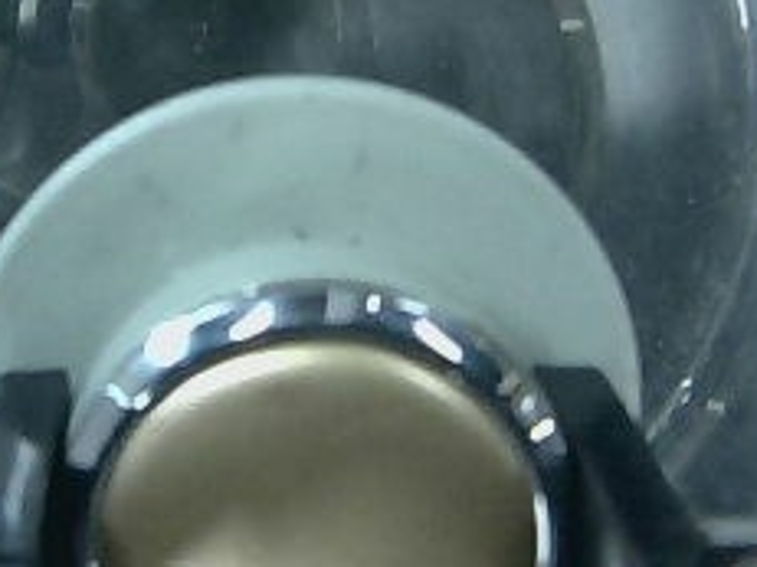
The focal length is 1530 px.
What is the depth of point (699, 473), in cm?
23.8
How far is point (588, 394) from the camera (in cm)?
14.3
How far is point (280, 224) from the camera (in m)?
0.144
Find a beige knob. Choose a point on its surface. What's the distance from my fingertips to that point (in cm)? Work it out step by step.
Where the fingertips would meet: at (301, 462), depth: about 15.9 cm
Beige knob: at (312, 555), depth: about 12.8 cm
Ahead = object depth - fingertip depth = 12.8 - 15.9 = -3.1 cm
Right of the fingertips: about -0.1 cm
Down from the fingertips: about 0.0 cm
Straight-line distance = sqrt(ahead^2 + right^2 + down^2) = sqrt((-3.1)^2 + (-0.1)^2 + 0.0^2) = 3.1 cm
